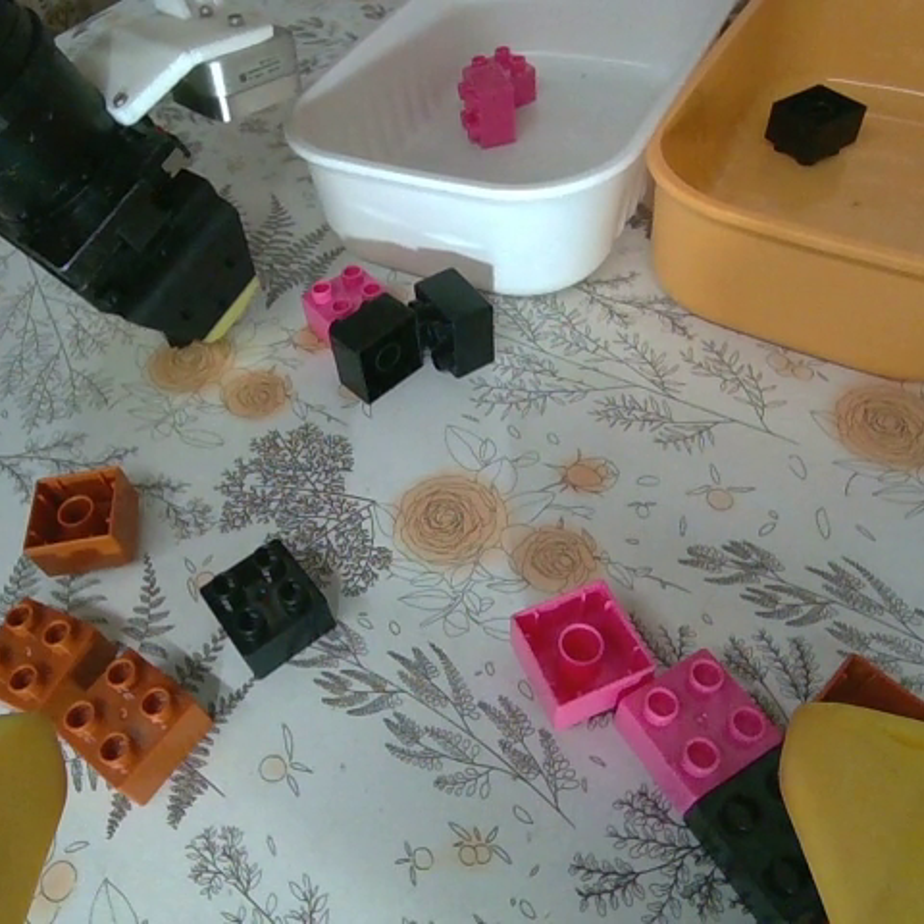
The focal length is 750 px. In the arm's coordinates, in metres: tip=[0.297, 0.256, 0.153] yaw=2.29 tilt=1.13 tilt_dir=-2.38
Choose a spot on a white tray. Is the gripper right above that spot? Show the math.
White tray: pixel (526, 216)
Where the gripper would land: below the image
Offset right in the image ≈ 0.039 m
Offset up in the image ≈ 0.228 m
Image right, in the arm's axes = (cos(yaw), sin(yaw)) = (cos(2.29), sin(2.29)) = (-0.659, 0.752)
Image up, in the arm's axes = (-sin(yaw), cos(yaw)) = (-0.752, -0.659)
Move = offset right × image right + offset up × image up = 0.039 × (-0.659, 0.752) + 0.228 × (-0.752, -0.659) = (-0.197, -0.121) m
Target = tip + move = (0.297, 0.256) + (-0.197, -0.121) = (0.100, 0.135) m
Distance to move = √((-0.197)² + (-0.121)²) = 0.231 m
Lined up (within 0.02 m)? 0.231 ≥ 0.02, so no
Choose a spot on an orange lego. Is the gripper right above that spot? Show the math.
Orange lego: pixel (85, 511)
Where the gripper would land: below the image
Offset right in the image ≈ -0.133 m
Offset up in the image ≈ 0.131 m
Image right, in the arm's axes = (cos(yaw), sin(yaw)) = (cos(2.29), sin(2.29)) = (-0.659, 0.752)
Image up, in the arm's axes = (-sin(yaw), cos(yaw)) = (-0.752, -0.659)
Move = offset right × image right + offset up × image up = -0.133 × (-0.659, 0.752) + 0.131 × (-0.752, -0.659) = (-0.011, -0.186) m
Target = tip + move = (0.297, 0.256) + (-0.011, -0.186) = (0.286, 0.070) m
Distance to move = √((-0.011)² + (-0.186)²) = 0.186 m
Lined up (within 0.02 m)? 0.186 ≥ 0.02, so no
